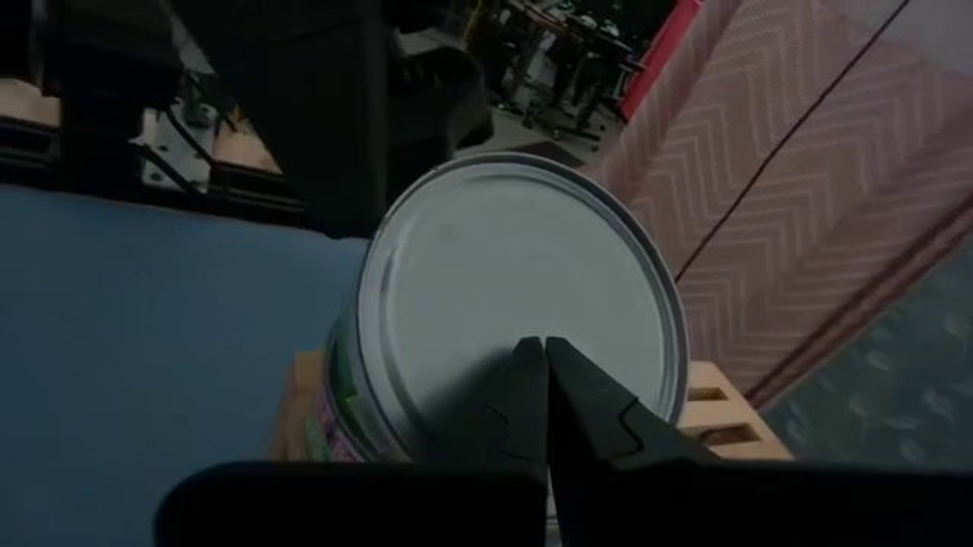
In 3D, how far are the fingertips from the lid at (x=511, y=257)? 0.026 metres
